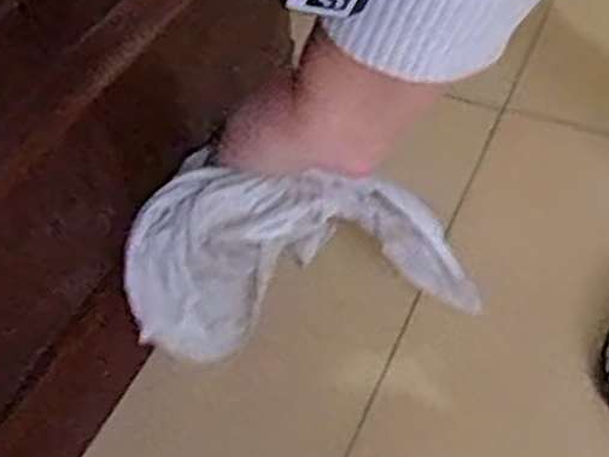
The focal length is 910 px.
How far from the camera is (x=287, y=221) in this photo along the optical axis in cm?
42.7

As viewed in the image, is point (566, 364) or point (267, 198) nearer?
point (267, 198)

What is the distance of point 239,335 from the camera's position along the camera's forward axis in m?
0.50

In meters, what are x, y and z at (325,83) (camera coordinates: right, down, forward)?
(0.009, -0.064, 0.401)

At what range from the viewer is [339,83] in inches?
15.62

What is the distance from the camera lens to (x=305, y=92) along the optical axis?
408 mm

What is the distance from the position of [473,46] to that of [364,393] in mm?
231

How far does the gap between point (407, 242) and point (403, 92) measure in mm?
104

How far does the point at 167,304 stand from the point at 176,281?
0.054ft

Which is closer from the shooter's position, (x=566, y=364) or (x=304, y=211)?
(x=304, y=211)

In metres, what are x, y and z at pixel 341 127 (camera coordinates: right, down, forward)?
(0.017, -0.045, 0.408)

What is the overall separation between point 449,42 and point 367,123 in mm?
62

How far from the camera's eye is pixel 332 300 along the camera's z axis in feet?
1.86

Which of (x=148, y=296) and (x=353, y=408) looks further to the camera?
(x=353, y=408)

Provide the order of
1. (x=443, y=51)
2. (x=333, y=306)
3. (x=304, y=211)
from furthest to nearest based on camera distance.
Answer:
(x=333, y=306) → (x=304, y=211) → (x=443, y=51)

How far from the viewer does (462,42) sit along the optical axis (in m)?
0.35

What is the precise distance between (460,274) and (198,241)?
0.14 meters

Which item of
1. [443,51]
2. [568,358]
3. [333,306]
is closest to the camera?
[443,51]

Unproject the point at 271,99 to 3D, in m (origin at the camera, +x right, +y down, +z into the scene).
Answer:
(-0.015, -0.061, 0.427)

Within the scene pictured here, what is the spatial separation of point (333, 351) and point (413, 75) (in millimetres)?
221

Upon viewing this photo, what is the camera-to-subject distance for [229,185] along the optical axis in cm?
43.3

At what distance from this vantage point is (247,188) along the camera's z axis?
43.5cm

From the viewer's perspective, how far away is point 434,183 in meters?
0.65
